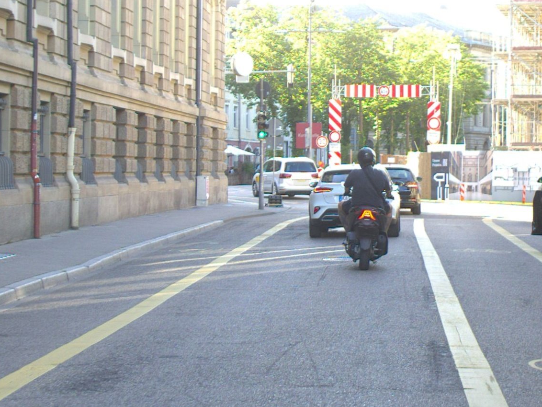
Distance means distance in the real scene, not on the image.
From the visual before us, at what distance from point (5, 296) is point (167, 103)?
26.5m

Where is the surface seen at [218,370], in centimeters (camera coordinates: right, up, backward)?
(-39, -120, -1192)

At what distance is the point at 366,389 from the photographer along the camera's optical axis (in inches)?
424

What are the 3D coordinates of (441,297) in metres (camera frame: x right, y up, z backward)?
(1.91, -1.04, -18.46)

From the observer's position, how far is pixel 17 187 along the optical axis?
2740 cm

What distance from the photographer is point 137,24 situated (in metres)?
40.6

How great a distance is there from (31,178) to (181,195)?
18.7 m

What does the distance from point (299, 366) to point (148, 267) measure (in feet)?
39.1

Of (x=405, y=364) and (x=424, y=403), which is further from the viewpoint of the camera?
(x=405, y=364)

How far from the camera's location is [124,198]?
3810 centimetres

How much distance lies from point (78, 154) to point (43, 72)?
3764mm

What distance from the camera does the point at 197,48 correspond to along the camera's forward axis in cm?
5335

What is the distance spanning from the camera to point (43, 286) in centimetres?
2036

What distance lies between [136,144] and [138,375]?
2890 centimetres

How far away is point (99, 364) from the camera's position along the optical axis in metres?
12.4

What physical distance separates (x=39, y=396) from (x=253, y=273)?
11684 mm

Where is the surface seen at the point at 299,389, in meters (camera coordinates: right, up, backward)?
(0.18, -1.21, -10.77)

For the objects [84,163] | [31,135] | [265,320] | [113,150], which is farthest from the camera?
[113,150]

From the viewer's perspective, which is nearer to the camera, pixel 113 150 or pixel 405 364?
pixel 405 364

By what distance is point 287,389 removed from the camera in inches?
426

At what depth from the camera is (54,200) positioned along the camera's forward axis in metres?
30.3

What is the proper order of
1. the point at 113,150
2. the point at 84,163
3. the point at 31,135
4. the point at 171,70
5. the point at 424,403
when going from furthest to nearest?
the point at 171,70
the point at 113,150
the point at 84,163
the point at 31,135
the point at 424,403

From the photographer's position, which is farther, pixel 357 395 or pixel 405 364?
pixel 405 364
